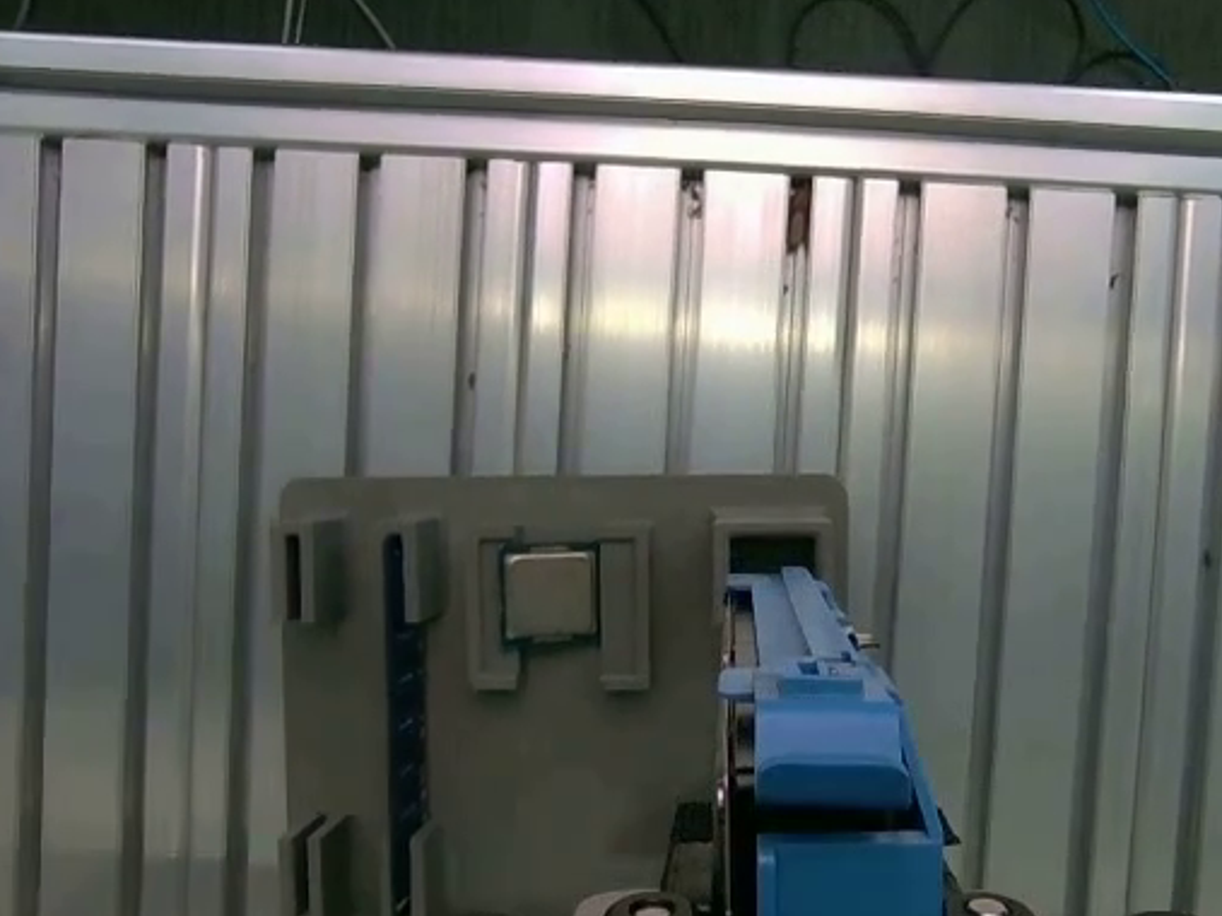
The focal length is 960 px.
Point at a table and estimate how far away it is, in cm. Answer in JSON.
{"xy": [1179, 615], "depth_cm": 35.6}
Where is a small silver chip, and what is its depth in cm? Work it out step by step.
Location: (555, 594)
Edge pixels: (550, 548), (550, 642)
Size in pixels = 642 - 548 = 94 px
True size ≈ 3.3 cm
Depth = focal length * true size / size in pixels = 960 * 3.3 / 94 = 33.7 cm
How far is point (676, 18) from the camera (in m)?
1.18
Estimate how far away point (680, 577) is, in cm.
34.6
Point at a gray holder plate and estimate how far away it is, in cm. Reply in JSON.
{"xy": [579, 806], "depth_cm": 35.1}
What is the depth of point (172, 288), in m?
0.35
